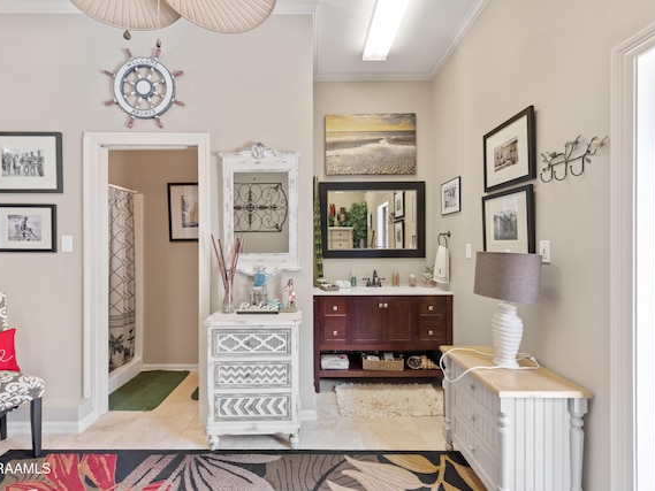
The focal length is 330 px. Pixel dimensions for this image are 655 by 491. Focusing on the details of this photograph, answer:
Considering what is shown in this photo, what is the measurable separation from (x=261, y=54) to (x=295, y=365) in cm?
230

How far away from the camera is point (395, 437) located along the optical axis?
7.60ft

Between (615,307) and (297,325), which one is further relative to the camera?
(297,325)

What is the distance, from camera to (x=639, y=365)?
1.33 m

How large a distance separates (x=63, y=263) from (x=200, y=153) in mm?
1345

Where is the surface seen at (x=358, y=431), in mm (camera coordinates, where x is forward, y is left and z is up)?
(2382, -219, -1342)

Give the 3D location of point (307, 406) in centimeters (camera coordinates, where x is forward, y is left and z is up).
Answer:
(254, 16, -125)

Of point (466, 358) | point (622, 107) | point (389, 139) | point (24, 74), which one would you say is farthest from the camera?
point (389, 139)

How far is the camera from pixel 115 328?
314 centimetres

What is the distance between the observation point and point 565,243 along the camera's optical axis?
1.67 m

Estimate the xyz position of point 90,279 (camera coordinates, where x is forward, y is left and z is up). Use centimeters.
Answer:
(245, 181, -26)

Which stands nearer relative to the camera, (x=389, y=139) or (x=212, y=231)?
(x=212, y=231)

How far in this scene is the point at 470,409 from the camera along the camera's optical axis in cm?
186

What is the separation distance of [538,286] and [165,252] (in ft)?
11.1

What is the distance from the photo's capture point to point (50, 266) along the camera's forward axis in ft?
8.02

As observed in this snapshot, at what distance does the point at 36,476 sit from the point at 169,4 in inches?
101

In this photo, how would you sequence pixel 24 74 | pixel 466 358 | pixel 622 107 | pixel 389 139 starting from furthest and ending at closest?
pixel 389 139, pixel 24 74, pixel 466 358, pixel 622 107

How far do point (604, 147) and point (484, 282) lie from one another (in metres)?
0.77

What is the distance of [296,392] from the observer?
2156 mm

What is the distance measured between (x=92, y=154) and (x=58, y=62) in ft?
2.45

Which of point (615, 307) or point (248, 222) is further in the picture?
point (248, 222)

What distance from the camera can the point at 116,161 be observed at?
11.3ft

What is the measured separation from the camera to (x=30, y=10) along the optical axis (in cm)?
241
